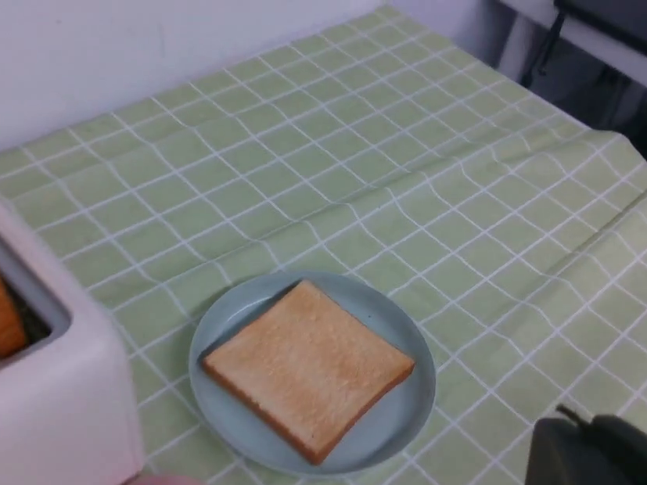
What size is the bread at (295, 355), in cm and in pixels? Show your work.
Real size ≈ 10.9 cm
Opposite edges: (255, 320), (363, 413)
Apparent size = √((363 − 255)² + (413 − 320)²) = 143 px
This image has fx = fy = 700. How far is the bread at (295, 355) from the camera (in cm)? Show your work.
Depth = focal length × real size ÷ apparent size = 700 × 10.9 ÷ 143 = 53.4 cm
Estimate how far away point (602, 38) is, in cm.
103.9
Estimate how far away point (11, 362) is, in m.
0.327
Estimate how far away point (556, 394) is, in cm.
56.8
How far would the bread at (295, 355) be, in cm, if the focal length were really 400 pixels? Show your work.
Depth = focal length × real size ÷ apparent size = 400 × 10.9 ÷ 143 = 30.5 cm
